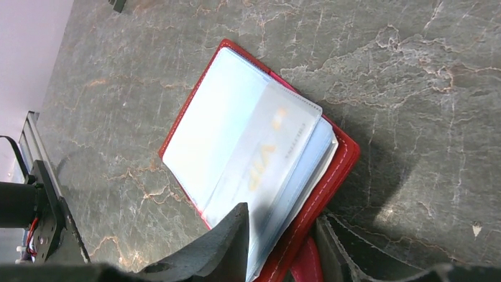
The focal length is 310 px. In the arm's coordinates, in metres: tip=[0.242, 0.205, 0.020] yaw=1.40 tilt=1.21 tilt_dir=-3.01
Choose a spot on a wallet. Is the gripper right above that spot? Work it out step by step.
Wallet: pixel (292, 255)
Where the gripper would land: (280, 208)
Error right in the picture ~ 0.011 m
Error up in the picture ~ -0.021 m
Picture right, in the arm's axes = (cos(yaw), sin(yaw)) = (cos(1.40), sin(1.40)) = (0.170, 0.985)
Picture up, in the arm's axes = (-sin(yaw), cos(yaw)) = (-0.985, 0.170)
Move = error right * picture right + error up * picture up = 0.011 * (0.170, 0.985) + (-0.021) * (-0.985, 0.170) = (0.023, 0.007) m
Goal = tip + move = (0.242, 0.205) + (0.023, 0.007) = (0.265, 0.212) m
Length of the move = sqrt(0.023**2 + 0.007**2) = 0.024 m
Lined up (within 0.02 m)? 0.024 >= 0.02, so no
